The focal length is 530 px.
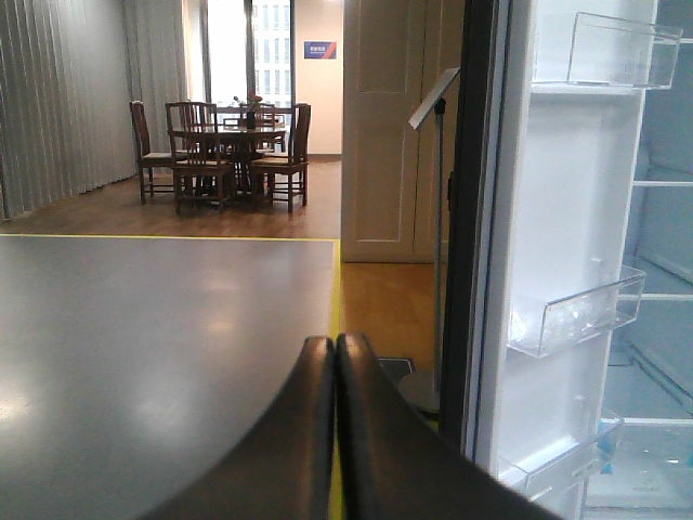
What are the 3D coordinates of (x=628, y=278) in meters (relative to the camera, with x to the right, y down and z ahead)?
(0.467, 0.070, 0.856)

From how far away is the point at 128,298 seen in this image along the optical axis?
9.579ft

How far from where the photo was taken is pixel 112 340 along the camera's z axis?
7.894ft

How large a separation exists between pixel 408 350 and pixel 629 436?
3.785 ft

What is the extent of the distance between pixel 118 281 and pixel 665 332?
280.4cm

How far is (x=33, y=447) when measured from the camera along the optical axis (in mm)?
1663

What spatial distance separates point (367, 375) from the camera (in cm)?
9.6

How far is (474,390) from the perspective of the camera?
0.82m

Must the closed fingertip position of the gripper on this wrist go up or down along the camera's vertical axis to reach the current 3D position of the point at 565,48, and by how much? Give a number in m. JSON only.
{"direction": "up", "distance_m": 0.291}

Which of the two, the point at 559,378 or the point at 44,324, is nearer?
the point at 559,378

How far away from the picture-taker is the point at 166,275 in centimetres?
329.8

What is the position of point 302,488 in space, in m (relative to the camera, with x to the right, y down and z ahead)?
(-0.004, 0.030, 0.063)

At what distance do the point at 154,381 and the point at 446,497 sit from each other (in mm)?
2173

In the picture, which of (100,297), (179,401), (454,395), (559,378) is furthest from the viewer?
(100,297)

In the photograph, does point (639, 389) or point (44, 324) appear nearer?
point (639, 389)

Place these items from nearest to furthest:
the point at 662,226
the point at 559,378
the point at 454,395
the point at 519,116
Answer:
the point at 519,116 → the point at 454,395 → the point at 559,378 → the point at 662,226

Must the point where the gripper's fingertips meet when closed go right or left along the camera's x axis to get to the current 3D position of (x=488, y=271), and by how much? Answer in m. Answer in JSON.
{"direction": "right", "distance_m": 0.225}

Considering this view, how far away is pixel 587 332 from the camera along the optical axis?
2.725 feet

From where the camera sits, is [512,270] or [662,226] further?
[662,226]

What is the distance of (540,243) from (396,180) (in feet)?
8.78

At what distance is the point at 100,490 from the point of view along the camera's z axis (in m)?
1.48

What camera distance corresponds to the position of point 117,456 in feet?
5.32

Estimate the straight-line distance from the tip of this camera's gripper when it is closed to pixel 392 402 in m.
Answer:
0.03

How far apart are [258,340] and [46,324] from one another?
1.05 metres

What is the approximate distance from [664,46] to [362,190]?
2.75 m

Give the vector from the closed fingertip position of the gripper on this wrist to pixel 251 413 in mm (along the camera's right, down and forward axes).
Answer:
(-278, 577, 1713)

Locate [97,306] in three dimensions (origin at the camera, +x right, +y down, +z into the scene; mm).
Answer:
(-1224, 370, 2813)
